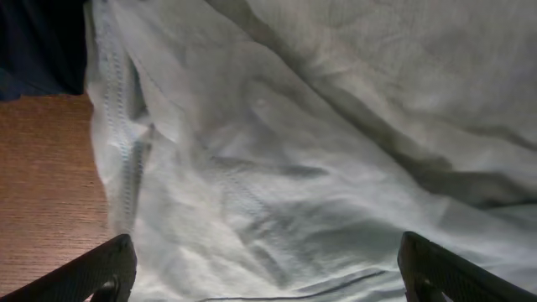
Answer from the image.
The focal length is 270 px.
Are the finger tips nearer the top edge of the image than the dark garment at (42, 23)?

no

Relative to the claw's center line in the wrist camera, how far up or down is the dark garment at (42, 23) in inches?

up: 2.8

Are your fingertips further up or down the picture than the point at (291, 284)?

up

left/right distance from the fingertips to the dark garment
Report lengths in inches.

left: 3.2

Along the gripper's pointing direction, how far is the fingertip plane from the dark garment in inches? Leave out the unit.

1.5

